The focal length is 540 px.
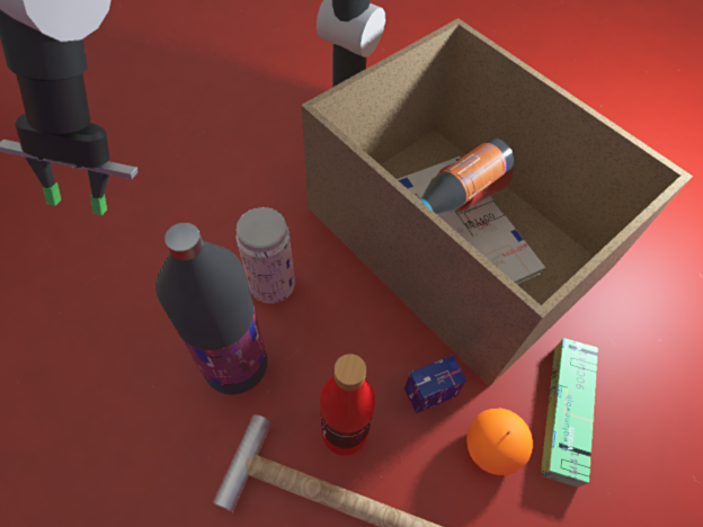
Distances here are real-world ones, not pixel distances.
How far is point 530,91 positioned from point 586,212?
202mm

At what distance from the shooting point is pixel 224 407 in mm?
714

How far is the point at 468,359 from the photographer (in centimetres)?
74.3

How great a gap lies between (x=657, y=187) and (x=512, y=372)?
0.31m

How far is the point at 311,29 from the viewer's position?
113.1cm

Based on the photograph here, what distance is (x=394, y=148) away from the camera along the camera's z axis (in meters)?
0.93

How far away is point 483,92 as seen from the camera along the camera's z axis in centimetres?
84.0

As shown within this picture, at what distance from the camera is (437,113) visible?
951 mm

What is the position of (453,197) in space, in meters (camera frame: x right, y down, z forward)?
(0.131, -0.084, 0.687)

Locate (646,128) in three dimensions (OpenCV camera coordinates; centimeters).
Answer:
(56.1, -25.6, 101.2)

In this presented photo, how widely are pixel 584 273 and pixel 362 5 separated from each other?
496 mm

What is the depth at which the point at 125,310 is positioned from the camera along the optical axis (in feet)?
2.57

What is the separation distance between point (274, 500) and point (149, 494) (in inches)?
5.93

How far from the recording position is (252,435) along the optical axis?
26.41 inches

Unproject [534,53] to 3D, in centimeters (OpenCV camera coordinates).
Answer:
(38.4, -43.9, 111.7)

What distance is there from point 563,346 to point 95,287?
677 mm

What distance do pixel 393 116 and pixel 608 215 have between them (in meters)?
0.36

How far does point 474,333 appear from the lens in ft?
2.25
